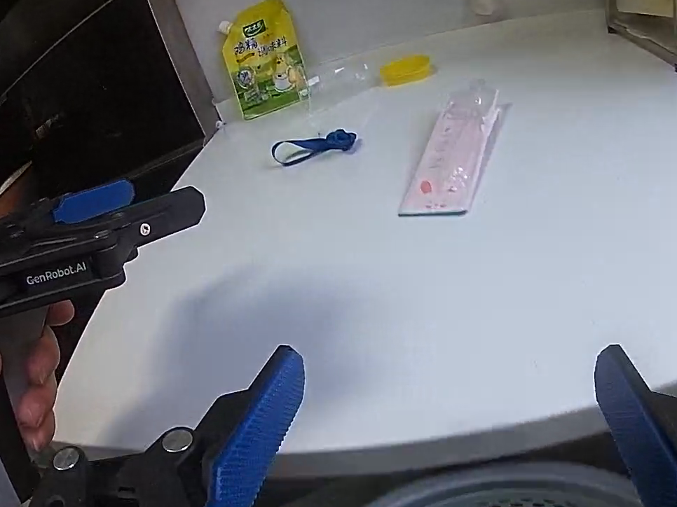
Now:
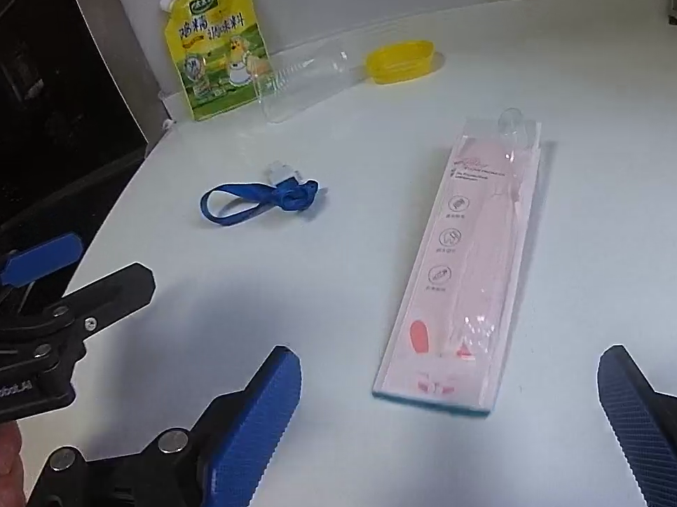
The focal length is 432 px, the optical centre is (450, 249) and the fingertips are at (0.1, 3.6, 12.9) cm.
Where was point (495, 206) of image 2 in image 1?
[469, 128]
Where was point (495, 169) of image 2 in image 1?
[470, 112]
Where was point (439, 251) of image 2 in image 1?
[437, 152]
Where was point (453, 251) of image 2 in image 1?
[445, 150]
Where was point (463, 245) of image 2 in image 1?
[451, 147]
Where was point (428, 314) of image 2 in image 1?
[430, 177]
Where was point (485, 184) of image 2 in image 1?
[463, 121]
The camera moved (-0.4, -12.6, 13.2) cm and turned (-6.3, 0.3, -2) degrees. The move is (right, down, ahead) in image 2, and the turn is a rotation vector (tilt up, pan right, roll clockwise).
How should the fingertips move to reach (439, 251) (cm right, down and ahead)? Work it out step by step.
Same point in image 1: (437, 152)
Lens distortion: small
Corrected for the turn = (437, 152) rotated by (6.3, -0.3, 2) degrees = (439, 100)
Disparity in y = 100 − 251 = -151 px
Pixels from centre = 100 − 249 = -149 px
Depth = (focal length × move down − pixels from centre × move ahead) ÷ disparity = (432 × (-12.6) − (-149) × 13.2) ÷ (-151) = (-5443.2 − (-1966.8)) ÷ (-151) = -3476.4 ÷ (-151) = 23.0 cm
Right of the camera = (x − centre x) × depth ÷ focal length = (439 − 450) × 23.0 ÷ 432 = -0.6 cm
Down from the camera = (y − centre y) × depth ÷ focal length = (251 − 249) × 23.0 ÷ 432 = 0.1 cm
From the fingertips = (right, down, depth) − fingertips = (-0.6, 0.1, 23.0) − (0.1, 3.6, 12.9) = (-0.7, -3.5, 10.1) cm
Would closing now pinch that exact spot? no
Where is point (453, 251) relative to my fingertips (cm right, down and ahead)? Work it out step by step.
Same point in image 1: (445, 150)
Lens distortion: small
Corrected for the turn = (445, 150) rotated by (6.3, -0.3, 2) degrees = (447, 98)
Disparity in y = 98 − 251 = -153 px
Pixels from centre = 98 − 249 = -151 px
Depth = (focal length × move down − pixels from centre × move ahead) ÷ disparity = (432 × (-12.6) − (-151) × 13.2) ÷ (-153) = (-5443.2 − (-1993.2)) ÷ (-153) = -3450 ÷ (-153) = 22.5 cm
Right of the camera = (x − centre x) × depth ÷ focal length = (453 − 450) × 22.5 ÷ 432 = 0.2 cm
Down from the camera = (y − centre y) × depth ÷ focal length = (251 − 249) × 22.5 ÷ 432 = 0.1 cm
From the fingertips = (right, down, depth) − fingertips = (0.2, 0.1, 22.5) − (0.1, 3.6, 12.9) = (0.1, -3.5, 9.6) cm
Would closing now pinch that exact spot? no
